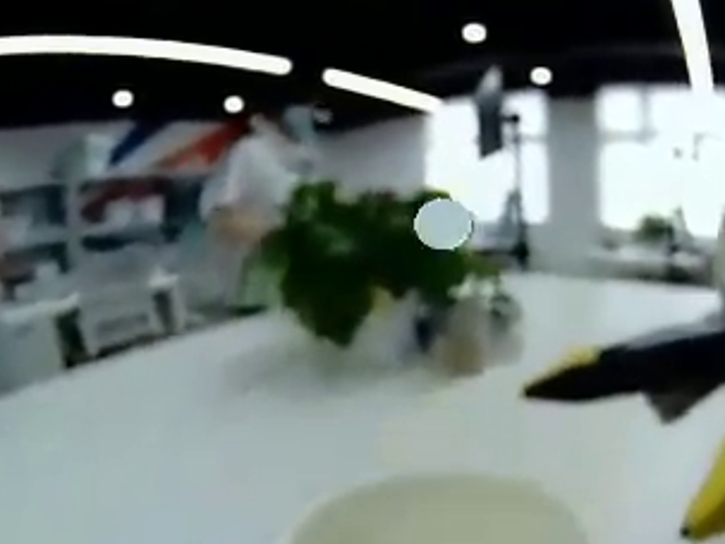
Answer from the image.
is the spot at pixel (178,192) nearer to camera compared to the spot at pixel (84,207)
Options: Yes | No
No
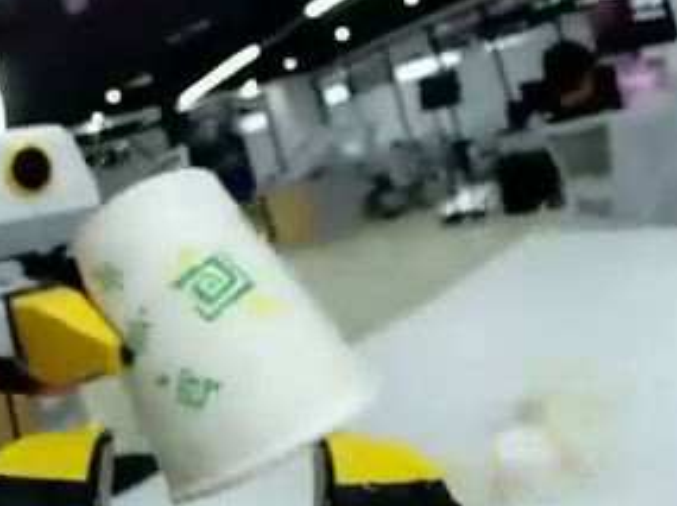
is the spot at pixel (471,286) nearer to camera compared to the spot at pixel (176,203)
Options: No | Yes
No
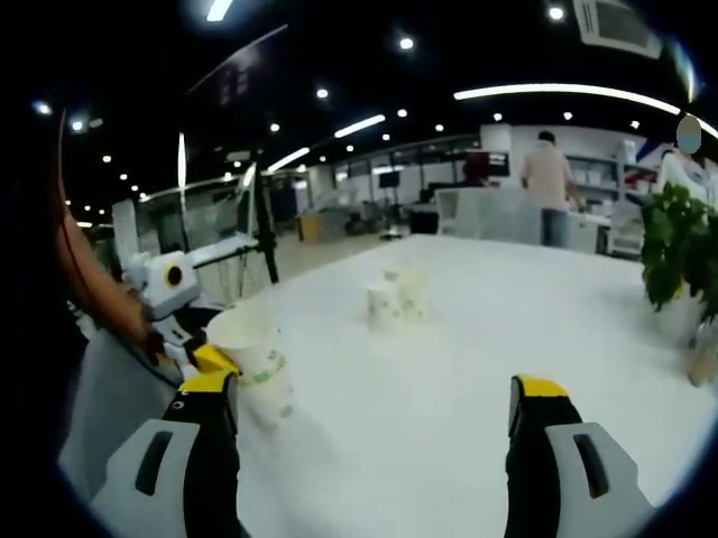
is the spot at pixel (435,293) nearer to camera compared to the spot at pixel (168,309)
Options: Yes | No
No
